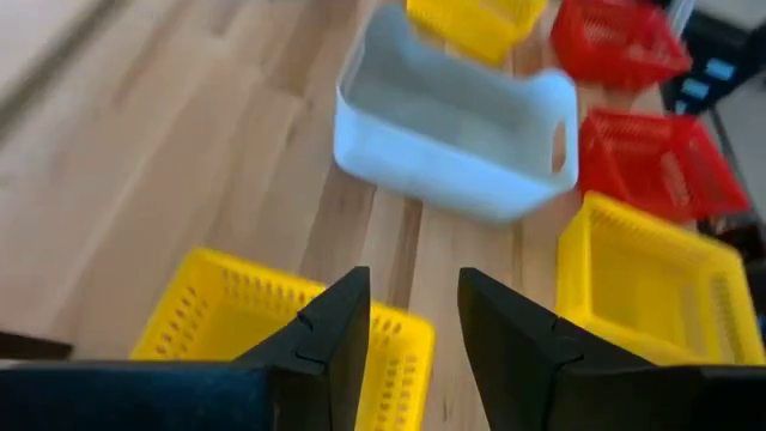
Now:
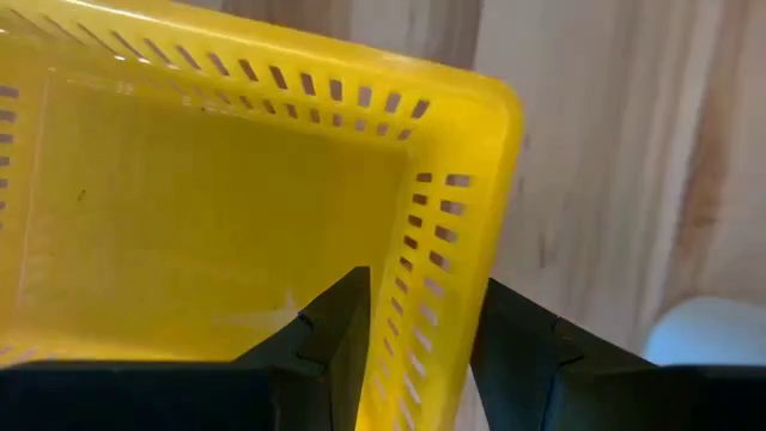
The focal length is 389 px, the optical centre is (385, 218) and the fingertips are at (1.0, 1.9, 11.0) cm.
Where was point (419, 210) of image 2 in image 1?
[391, 377]
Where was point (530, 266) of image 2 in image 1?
[439, 419]
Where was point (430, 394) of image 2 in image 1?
out of view
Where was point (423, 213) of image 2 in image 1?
[393, 379]
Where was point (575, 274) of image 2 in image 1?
[463, 426]
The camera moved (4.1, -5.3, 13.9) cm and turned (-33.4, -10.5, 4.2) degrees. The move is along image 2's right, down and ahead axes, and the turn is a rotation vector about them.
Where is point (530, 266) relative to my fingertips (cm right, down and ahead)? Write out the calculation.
Same point in image 1: (439, 419)
Lens distortion: small
Without the rotation = (439, 419) rotated by (33.4, 10.5, -4.2) degrees = (512, 172)
Shift in y = 172 - 266 = -94 px
Pixels from centre = 172 - 218 = -46 px
Depth = (focal length * move down - pixels from centre * move ahead) / shift = (389 * (-5.3) - (-46) * 13.9) / (-94) = (-2061.7 - (-639.4)) / (-94) = -1422.3 / (-94) = 15.1 cm
Right of the camera = (x - centre x) * depth / focal length = (530 - 385) * 15.1 / 389 = 5.6 cm
Down from the camera = (y - centre y) * depth / focal length = (266 - 218) * 15.1 / 389 = 1.9 cm
Offset = (right, down, depth) - fingertips = (5.6, 1.9, 15.1) - (1.0, 1.9, 11.0) = (4.6, 0.0, 4.1) cm
If I closed now, would that point be between the fingertips? no
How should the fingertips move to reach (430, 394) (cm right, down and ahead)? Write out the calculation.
Same point in image 1: out of view, so can't triangulate
Depth ≈ 9.0 cm
Right of the camera = (x - centre x) * depth / focal length = (430 - 385) * 9.0 / 389 = 1.0 cm
Down from the camera = (y - centre y) * depth / focal length = (394 - 218) * 9.0 / 389 = 4.1 cm
Offset = (right, down, depth) - fingertips = (1.0, 4.1, 9.0) - (1.0, 1.9, 11.0) = (0.0, 2.2, -2.0) cm
If I closed now, would that point be between the fingertips? maybe
